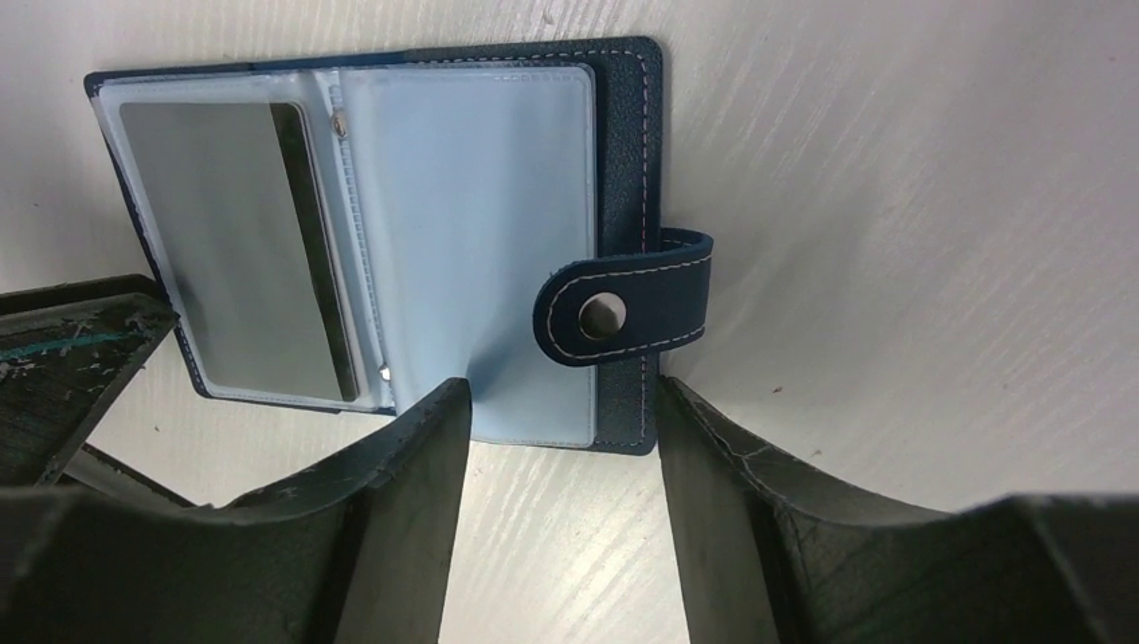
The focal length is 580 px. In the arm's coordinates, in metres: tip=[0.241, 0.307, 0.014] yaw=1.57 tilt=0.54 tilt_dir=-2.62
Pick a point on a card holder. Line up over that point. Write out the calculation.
Card holder: at (370, 251)
Going straight down, the gripper lands at: (564, 383)
Gap right in the picture ≈ -0.053 m
Gap up in the picture ≈ 0.032 m
Picture right, in the arm's axes = (cos(yaw), sin(yaw)) = (cos(1.57), sin(1.57)) = (0.001, 1.000)
Picture up, in the arm's axes = (-sin(yaw), cos(yaw)) = (-1.000, 0.001)
Move = gap right * picture right + gap up * picture up = -0.053 * (0.001, 1.000) + 0.032 * (-1.000, 0.001) = (-0.032, -0.053) m
Target = tip + move = (0.241, 0.307) + (-0.032, -0.053) = (0.209, 0.254) m
Length of the move = sqrt((-0.032)^2 + (-0.053)^2) = 0.062 m
Lined up before the move (within 0.02 m)? 0.062 >= 0.02, so no
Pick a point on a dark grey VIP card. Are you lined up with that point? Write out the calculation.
Dark grey VIP card: at (219, 153)
Going straight down, the gripper lands at: (564, 383)
Gap right in the picture ≈ -0.095 m
Gap up in the picture ≈ 0.056 m
Picture right, in the arm's axes = (cos(yaw), sin(yaw)) = (cos(1.57), sin(1.57)) = (0.001, 1.000)
Picture up, in the arm's axes = (-sin(yaw), cos(yaw)) = (-1.000, 0.001)
Move = gap right * picture right + gap up * picture up = -0.095 * (0.001, 1.000) + 0.056 * (-1.000, 0.001) = (-0.056, -0.095) m
Target = tip + move = (0.241, 0.307) + (-0.056, -0.095) = (0.185, 0.212) m
Length of the move = sqrt((-0.056)^2 + (-0.095)^2) = 0.110 m
Lined up (within 0.02 m)? 0.110 >= 0.02, so no
